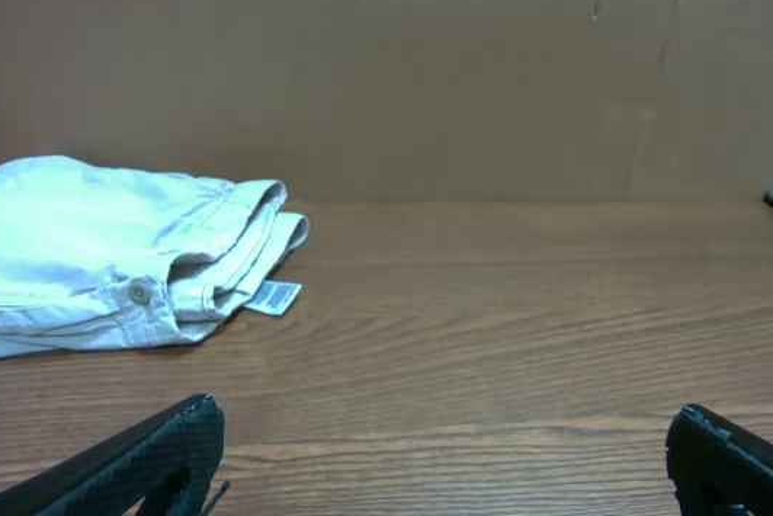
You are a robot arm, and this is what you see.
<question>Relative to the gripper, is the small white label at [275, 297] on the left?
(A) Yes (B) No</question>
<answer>(A)</answer>
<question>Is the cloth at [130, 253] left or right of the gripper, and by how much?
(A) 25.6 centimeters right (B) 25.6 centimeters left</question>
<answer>(B)</answer>
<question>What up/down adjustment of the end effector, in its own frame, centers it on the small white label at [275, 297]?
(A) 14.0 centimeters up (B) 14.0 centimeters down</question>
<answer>(B)</answer>
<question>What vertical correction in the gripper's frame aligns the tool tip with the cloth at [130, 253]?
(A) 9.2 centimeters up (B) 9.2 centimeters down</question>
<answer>(B)</answer>
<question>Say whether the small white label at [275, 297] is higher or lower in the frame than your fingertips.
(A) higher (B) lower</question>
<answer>(A)</answer>
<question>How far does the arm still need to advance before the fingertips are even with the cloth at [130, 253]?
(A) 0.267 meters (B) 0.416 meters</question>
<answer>(A)</answer>
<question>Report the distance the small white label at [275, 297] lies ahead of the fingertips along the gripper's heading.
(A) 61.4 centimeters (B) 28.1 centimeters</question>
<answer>(B)</answer>
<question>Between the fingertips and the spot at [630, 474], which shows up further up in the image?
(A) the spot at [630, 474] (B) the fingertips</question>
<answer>(B)</answer>
